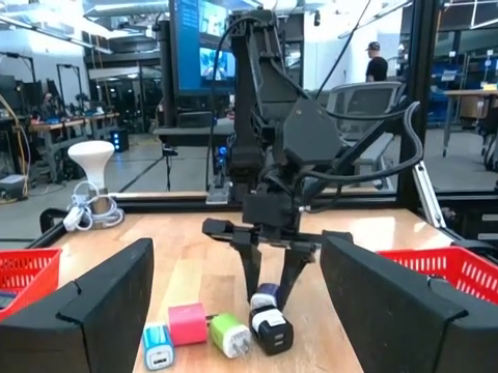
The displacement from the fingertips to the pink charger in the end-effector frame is 3.0 cm left, 20.1 cm down and 20.2 cm forward.
